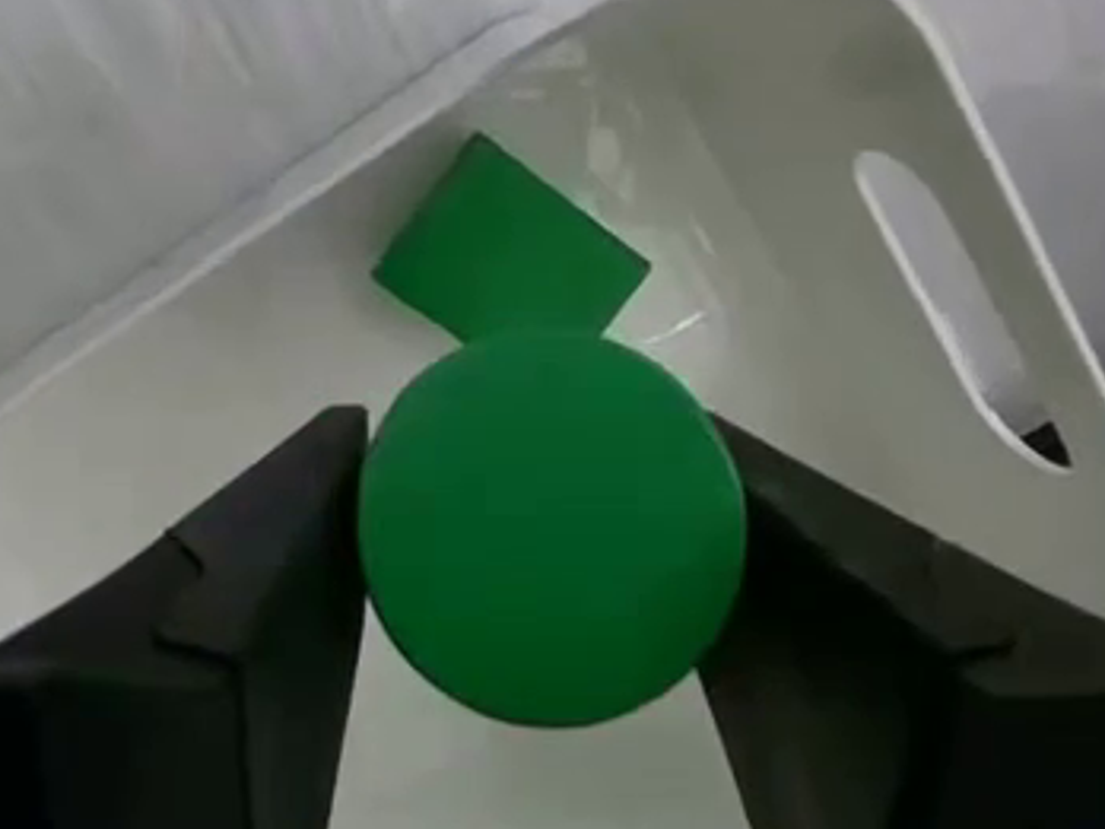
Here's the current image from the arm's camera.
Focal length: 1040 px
Prompt: how wide the round green block at 550,417 is? Report lengths in centimeters. No need to be exact. Reply in plain English.
Response: Approximately 3 cm.

